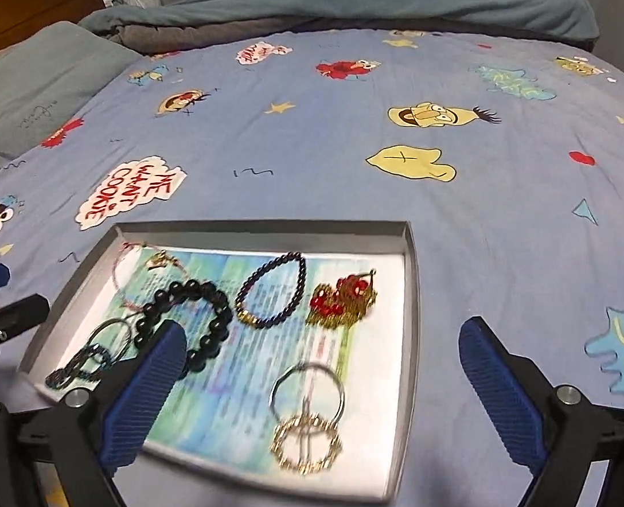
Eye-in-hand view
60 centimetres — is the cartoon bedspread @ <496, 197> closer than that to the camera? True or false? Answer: true
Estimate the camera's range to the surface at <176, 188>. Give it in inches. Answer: around 16.1 inches
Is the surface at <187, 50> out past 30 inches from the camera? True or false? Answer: true
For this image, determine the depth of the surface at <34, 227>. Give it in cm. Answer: around 39.7 centimetres
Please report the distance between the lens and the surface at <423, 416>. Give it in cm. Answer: around 18.6 centimetres
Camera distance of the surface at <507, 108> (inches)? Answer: around 17.7 inches
